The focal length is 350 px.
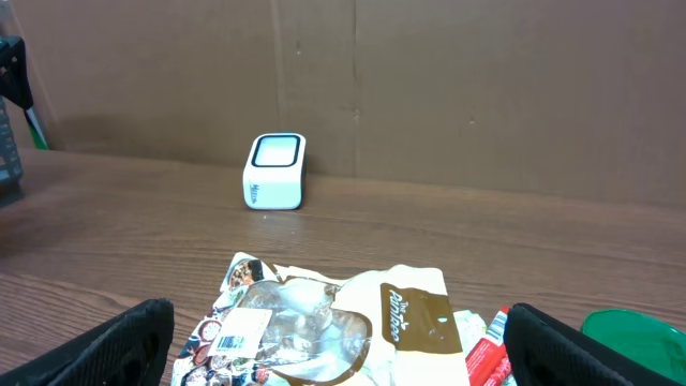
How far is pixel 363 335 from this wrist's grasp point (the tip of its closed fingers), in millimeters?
205

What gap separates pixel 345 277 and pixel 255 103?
40.9cm

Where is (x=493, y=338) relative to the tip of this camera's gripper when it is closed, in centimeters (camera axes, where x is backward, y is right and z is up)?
(-17.1, 11.8, -7.8)

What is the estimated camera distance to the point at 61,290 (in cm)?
38.3

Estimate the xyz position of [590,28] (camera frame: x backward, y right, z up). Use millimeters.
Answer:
(-464, 337, 219)

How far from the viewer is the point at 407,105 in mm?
577

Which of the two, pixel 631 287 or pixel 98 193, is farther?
pixel 98 193

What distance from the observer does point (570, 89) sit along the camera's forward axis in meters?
0.499

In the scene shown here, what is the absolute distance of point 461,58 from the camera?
524 millimetres

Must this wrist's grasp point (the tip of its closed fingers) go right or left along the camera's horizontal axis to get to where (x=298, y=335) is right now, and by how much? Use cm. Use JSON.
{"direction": "left", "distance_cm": 3.4}

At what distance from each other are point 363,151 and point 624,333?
18.48 inches

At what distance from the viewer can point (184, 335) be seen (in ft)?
1.062

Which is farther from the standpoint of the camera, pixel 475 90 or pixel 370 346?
pixel 475 90

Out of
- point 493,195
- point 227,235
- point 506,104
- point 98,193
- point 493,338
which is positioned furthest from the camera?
point 98,193

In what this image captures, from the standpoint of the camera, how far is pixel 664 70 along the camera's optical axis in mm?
460

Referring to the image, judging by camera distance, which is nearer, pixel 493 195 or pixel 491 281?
pixel 491 281

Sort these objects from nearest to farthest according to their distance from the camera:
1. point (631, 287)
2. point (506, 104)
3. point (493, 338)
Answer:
point (493, 338)
point (631, 287)
point (506, 104)

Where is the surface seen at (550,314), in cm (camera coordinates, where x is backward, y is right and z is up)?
(-33.8, 20.6, -12.1)

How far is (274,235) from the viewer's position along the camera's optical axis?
1.570ft

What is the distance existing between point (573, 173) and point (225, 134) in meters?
0.632

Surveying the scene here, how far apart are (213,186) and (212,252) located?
223 millimetres

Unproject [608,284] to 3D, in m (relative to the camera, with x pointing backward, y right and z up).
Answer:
(-0.374, 0.292, -0.101)

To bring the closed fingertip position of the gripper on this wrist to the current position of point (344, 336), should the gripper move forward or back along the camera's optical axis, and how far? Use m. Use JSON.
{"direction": "forward", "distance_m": 0.193}

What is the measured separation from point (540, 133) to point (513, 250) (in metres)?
0.213

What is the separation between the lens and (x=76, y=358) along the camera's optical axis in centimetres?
6.3

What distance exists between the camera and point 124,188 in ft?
2.084

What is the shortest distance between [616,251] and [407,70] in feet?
1.242
